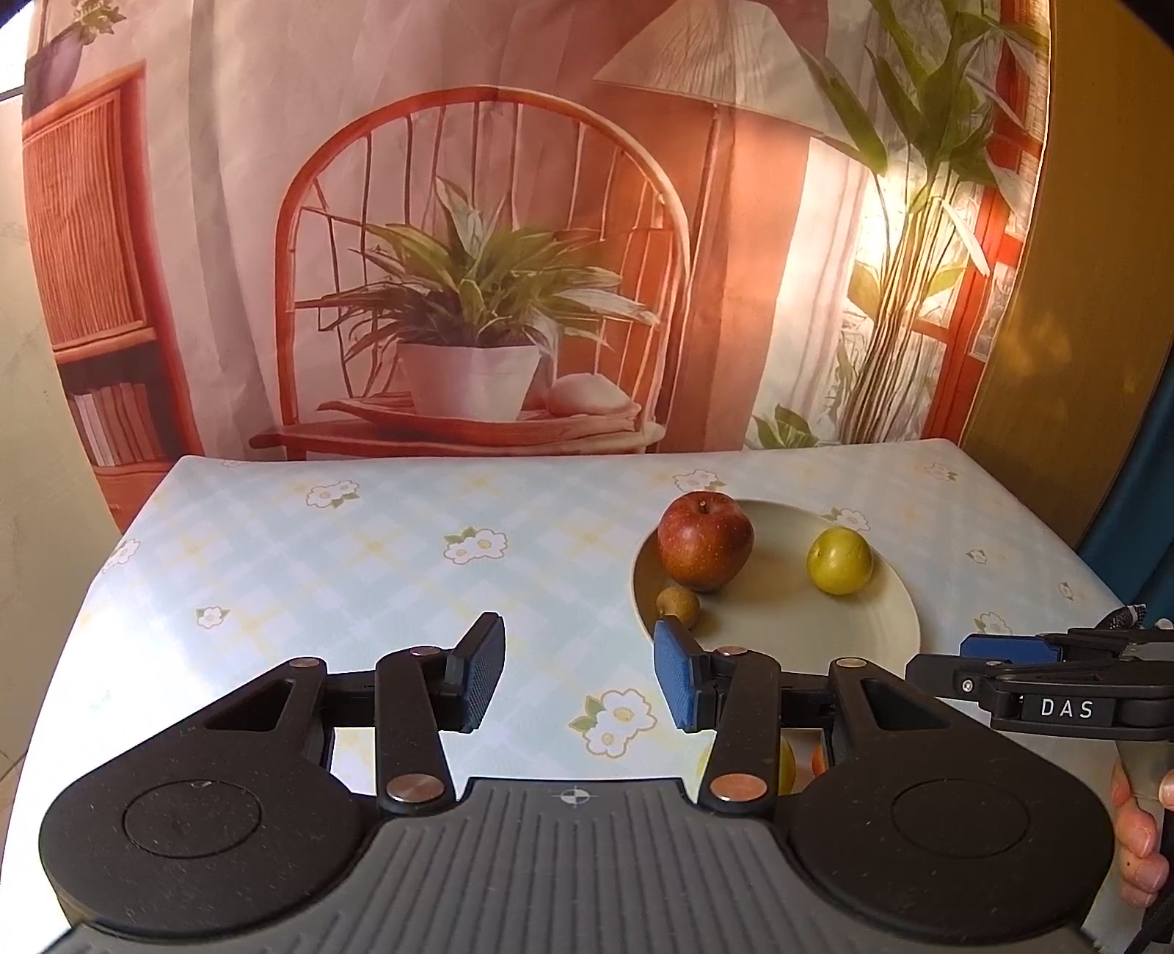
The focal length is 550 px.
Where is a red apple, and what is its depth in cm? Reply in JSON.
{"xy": [703, 531], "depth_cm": 31.9}
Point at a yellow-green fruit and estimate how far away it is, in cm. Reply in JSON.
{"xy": [841, 561], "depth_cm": 33.4}
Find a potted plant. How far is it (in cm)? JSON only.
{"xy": [470, 306], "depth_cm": 49.9}
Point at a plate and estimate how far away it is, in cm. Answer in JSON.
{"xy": [772, 610], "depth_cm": 34.2}
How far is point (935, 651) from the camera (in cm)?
31.5
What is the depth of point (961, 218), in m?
0.495
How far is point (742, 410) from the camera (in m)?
0.636
